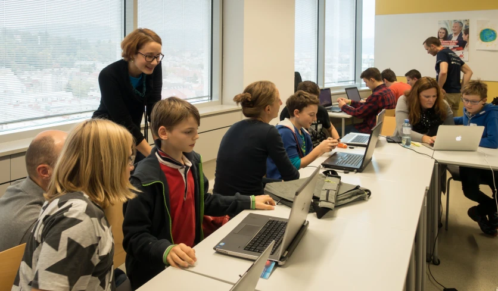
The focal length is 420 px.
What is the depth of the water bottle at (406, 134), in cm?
354.9
